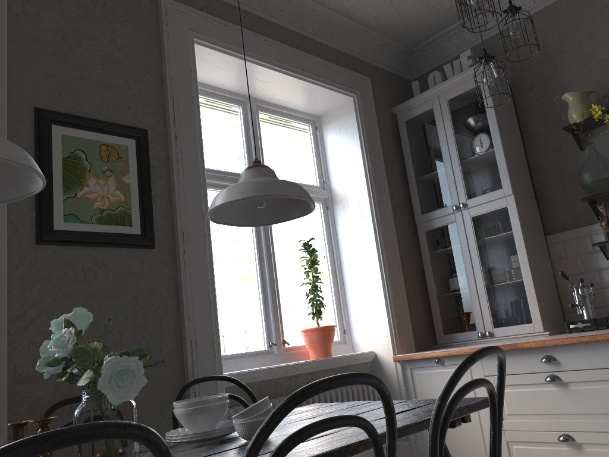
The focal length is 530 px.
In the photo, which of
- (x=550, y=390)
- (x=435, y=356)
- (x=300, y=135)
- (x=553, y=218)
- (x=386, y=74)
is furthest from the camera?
(x=300, y=135)

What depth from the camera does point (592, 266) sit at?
11.3 feet

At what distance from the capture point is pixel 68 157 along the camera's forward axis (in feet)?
7.73

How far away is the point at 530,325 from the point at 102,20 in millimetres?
3021

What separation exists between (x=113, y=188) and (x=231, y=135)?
5.94m

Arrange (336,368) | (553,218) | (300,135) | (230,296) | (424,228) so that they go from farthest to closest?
(300,135) → (230,296) → (424,228) → (553,218) → (336,368)

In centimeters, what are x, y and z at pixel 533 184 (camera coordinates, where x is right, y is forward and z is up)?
(147, 375, 31)

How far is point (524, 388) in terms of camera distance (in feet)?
9.52

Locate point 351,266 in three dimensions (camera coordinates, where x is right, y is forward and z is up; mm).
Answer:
(176, 3882, -278)

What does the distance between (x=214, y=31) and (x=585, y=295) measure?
2756mm

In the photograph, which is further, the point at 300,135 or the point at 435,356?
the point at 300,135

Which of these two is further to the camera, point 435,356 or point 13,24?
point 435,356

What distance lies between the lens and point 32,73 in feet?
7.70

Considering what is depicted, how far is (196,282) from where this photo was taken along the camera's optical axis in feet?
8.61

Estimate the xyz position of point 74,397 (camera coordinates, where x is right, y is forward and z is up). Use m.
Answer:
(-0.96, 2.00, -0.64)

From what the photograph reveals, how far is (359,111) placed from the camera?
13.0ft

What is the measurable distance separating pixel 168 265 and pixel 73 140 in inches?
28.2

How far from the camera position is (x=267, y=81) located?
3.56 meters

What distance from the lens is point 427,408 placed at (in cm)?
175

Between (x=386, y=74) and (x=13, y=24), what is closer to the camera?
(x=13, y=24)

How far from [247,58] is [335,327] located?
1.82 meters

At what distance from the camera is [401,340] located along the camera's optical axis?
362 centimetres

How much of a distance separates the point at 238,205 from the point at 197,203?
86 centimetres
